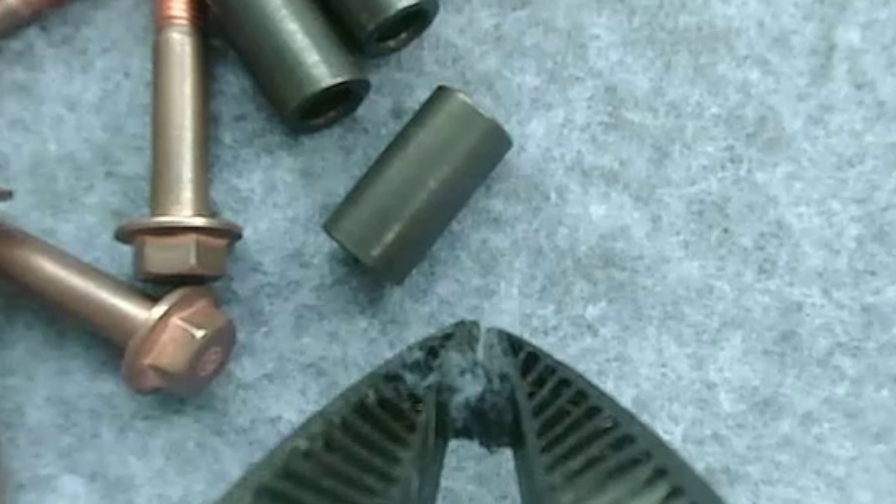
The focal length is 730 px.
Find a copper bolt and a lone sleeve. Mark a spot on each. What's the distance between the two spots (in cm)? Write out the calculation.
Copper bolt: pixel (179, 89), depth: about 13.4 cm
Lone sleeve: pixel (420, 180), depth: about 12.5 cm
Gap in the image plane: about 4.8 cm
Depth gap = 13.4 - 12.5 = 0.9 cm
Straight-line distance = sqrt(gap in the image plane^2 + depth gap^2) = sqrt(4.8^2 + 0.9^2) = 4.9 cm
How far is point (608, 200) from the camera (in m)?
0.14
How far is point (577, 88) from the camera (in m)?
0.14
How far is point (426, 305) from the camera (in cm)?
13.8
